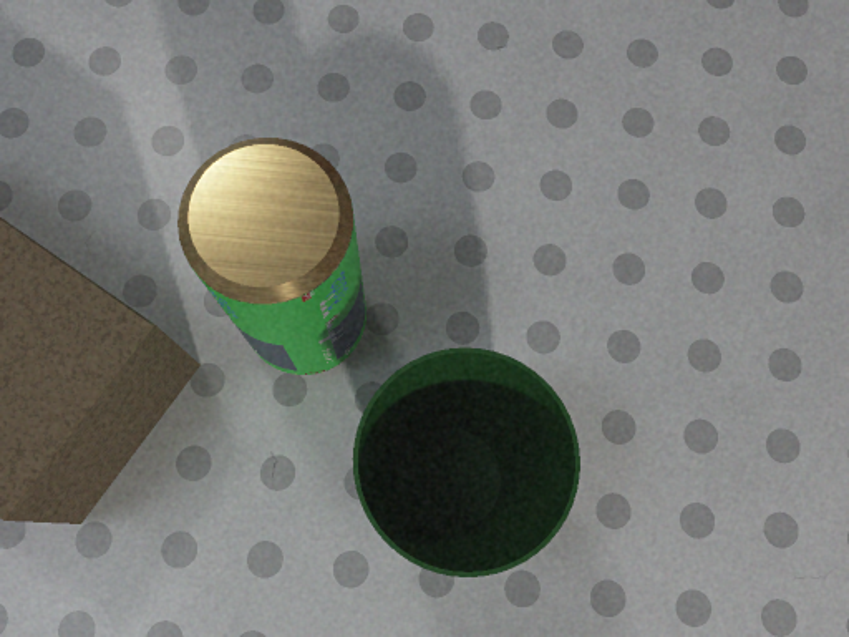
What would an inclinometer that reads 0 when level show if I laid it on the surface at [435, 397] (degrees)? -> 81
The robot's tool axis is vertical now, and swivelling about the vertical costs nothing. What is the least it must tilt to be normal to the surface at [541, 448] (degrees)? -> 84
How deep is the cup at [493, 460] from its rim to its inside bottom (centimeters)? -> 10.1
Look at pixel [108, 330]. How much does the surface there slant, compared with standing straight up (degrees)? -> 90
